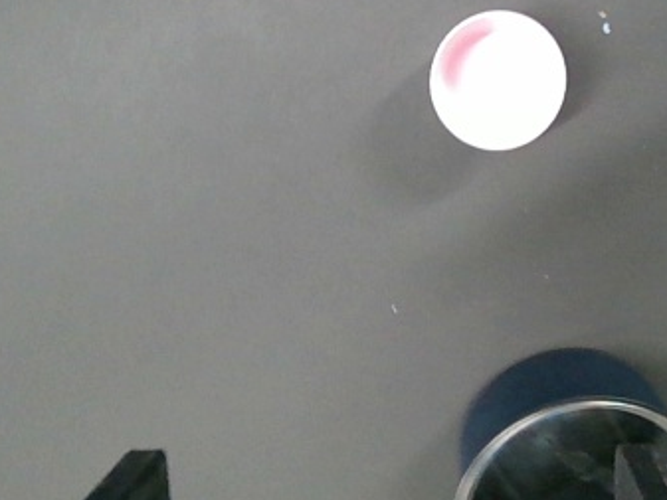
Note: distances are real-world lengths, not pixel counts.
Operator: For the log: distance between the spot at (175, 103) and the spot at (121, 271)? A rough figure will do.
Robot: About 12 centimetres, straight-line.
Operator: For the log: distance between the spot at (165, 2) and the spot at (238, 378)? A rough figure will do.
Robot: About 26 centimetres, straight-line.
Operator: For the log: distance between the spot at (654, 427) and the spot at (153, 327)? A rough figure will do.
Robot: About 35 centimetres, straight-line.
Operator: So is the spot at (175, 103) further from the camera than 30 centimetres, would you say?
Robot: Yes
